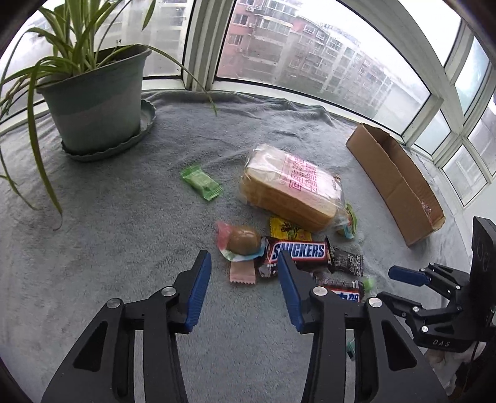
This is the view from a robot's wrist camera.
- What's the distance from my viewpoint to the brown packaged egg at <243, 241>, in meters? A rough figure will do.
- 0.15 meters
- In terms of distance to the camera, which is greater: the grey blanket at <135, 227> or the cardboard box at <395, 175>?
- The cardboard box
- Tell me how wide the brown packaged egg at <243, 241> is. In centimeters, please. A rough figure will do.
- 3 centimeters
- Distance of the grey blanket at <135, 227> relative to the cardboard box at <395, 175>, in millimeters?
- 370 millimeters
